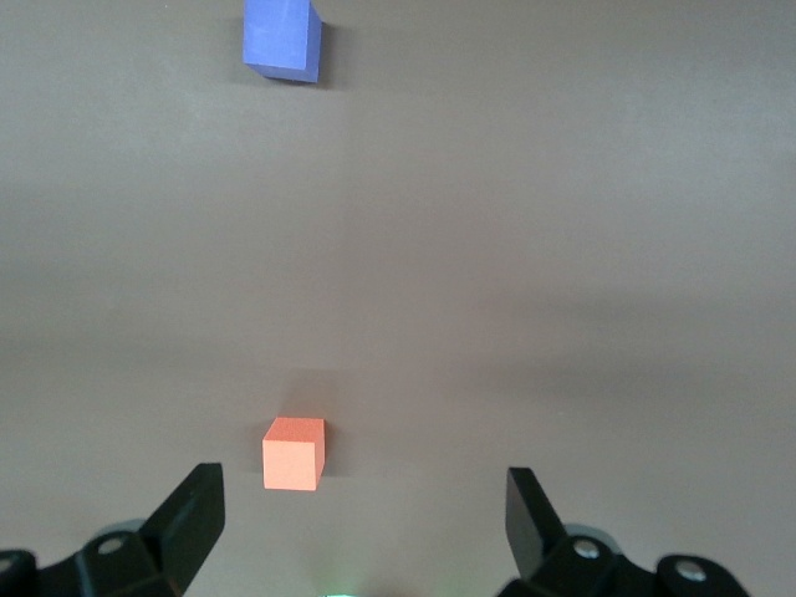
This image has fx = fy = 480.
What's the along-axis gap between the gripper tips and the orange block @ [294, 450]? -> Approx. 37.5 cm.
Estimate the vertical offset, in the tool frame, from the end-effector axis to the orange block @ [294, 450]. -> 15.8 cm down.
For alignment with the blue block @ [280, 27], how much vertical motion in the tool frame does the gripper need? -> 27.8 cm up.
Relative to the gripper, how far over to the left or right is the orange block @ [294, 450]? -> 10.9 cm to the left.
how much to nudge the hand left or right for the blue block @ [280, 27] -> 9.8 cm to the left.
